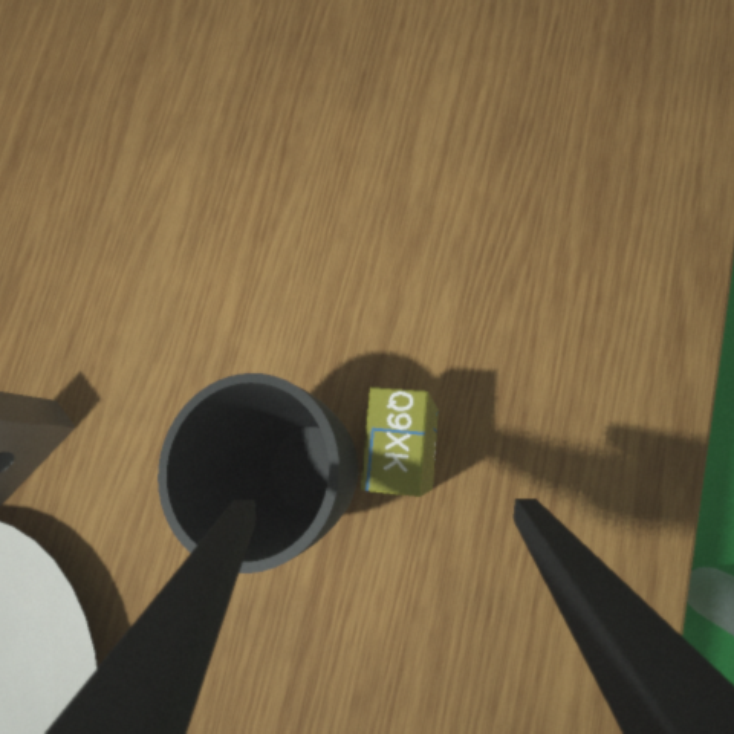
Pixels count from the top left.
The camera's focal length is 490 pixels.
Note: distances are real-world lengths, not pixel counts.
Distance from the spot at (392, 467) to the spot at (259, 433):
10 centimetres
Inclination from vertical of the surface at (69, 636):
65 deg
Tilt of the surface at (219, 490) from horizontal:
83 deg
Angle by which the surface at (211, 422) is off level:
87 deg
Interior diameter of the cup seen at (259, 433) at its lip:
7 centimetres
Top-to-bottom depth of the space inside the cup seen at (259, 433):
9 centimetres
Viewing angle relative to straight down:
16 deg
